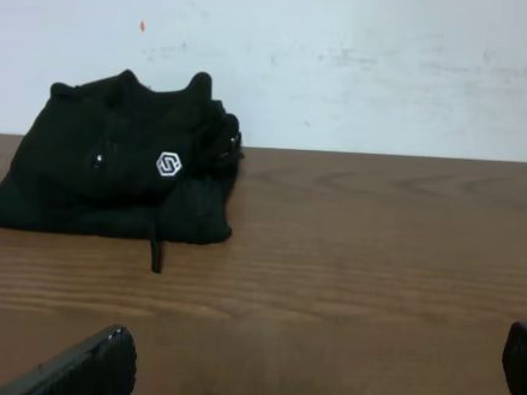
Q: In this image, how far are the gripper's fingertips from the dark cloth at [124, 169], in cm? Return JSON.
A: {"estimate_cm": 30.5}
